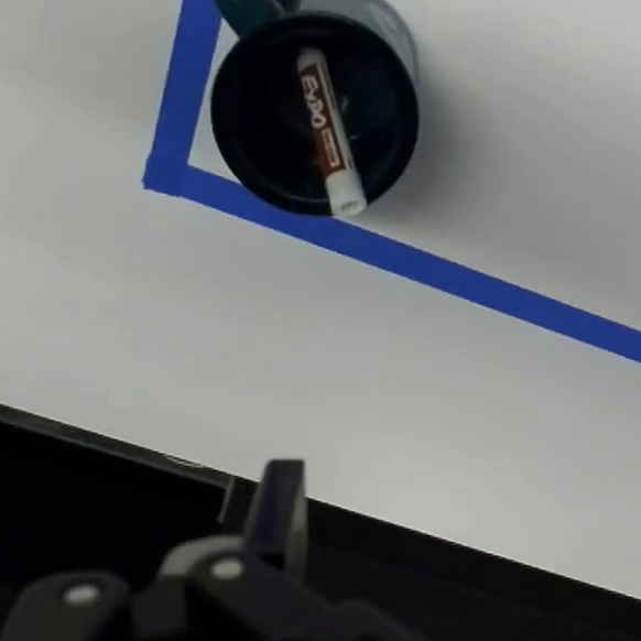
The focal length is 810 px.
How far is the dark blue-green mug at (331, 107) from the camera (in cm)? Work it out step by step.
Physical span ≈ 10.3 cm
Opposite edges: (210, 107), (417, 107)
Span in the image = 417 - 210 = 207 px
Depth = focal length · physical span / span in the image = 810 · 10.3 / 207 = 40.3 cm
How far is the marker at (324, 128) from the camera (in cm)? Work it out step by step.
Physical span ≈ 9.4 cm
Opposite edges: (302, 49), (350, 216)
Span in the image = √((350 - 302)² + (216 - 49)²) = 174 px
Depth = focal length · physical span / span in the image = 810 · 9.4 / 174 = 43.8 cm
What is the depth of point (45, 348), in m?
0.616
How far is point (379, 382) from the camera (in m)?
0.617
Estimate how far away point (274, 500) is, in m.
0.138
